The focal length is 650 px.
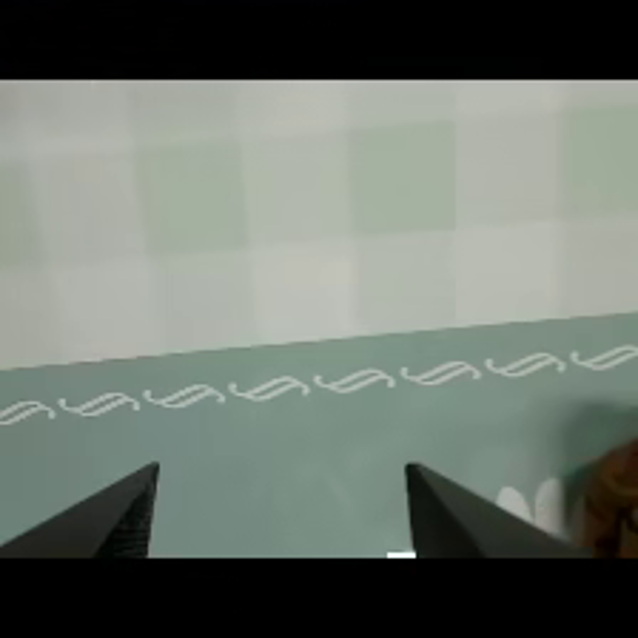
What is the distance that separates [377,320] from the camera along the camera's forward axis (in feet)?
0.914

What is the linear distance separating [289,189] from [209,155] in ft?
0.111

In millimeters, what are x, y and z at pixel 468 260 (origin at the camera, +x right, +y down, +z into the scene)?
(80, -39, 272)

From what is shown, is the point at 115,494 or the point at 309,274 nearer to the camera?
the point at 115,494

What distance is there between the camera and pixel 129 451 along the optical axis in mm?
293

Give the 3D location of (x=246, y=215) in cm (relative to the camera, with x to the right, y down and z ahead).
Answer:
(-1.2, -5.6, 26.3)

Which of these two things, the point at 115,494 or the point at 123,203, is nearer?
the point at 115,494

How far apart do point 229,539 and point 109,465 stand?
0.216ft

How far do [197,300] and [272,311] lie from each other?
31 millimetres

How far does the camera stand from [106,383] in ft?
0.929

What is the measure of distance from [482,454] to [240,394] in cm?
11.4

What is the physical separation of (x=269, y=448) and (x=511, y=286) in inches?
4.98

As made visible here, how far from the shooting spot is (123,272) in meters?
0.268

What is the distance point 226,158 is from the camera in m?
0.256

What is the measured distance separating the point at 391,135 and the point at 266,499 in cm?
16.8

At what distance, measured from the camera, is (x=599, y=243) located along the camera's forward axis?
27.3 cm

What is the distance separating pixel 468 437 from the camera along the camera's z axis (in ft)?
0.972

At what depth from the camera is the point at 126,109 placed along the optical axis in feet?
0.816

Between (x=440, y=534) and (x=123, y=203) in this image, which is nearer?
(x=440, y=534)

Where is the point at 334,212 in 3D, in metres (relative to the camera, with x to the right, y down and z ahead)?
(0.023, -0.058, 0.264)

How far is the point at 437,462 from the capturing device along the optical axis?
0.299 metres
